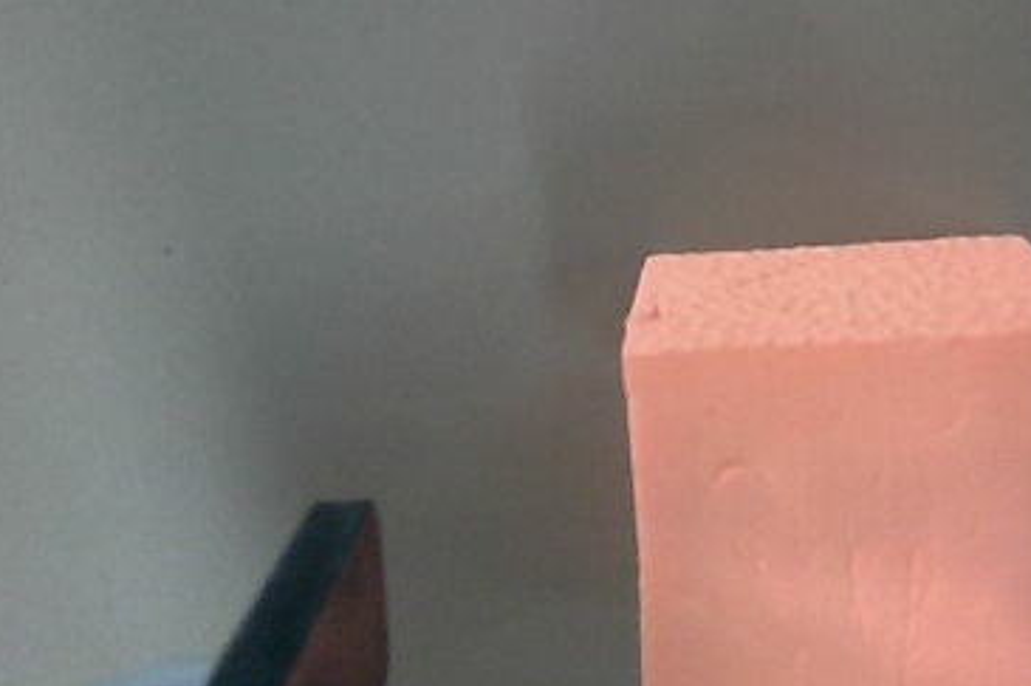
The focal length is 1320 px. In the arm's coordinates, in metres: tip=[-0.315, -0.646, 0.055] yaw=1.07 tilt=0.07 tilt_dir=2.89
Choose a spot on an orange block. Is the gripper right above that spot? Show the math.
Orange block: at (877, 543)
Going straight down, the gripper lands at: (776, 534)
Error right in the picture ≈ 0.013 m
Error up in the picture ≈ 0.000 m
Picture right, in the arm's axes = (cos(yaw), sin(yaw)) = (cos(1.07), sin(1.07)) = (0.480, 0.877)
Picture up, in the arm's axes = (-sin(yaw), cos(yaw)) = (-0.877, 0.480)
Move = error right × picture right + error up × picture up = 0.013 × (0.480, 0.877) + 0.000 × (-0.877, 0.480) = (0.006, 0.011) m
Target = tip + move = (-0.315, -0.646) + (0.006, 0.011) = (-0.309, -0.635) m
Length of the move = √(0.006² + 0.011²) = 0.013 m
Lined up (within 0.02 m)? 0.013 < 0.02, so yes
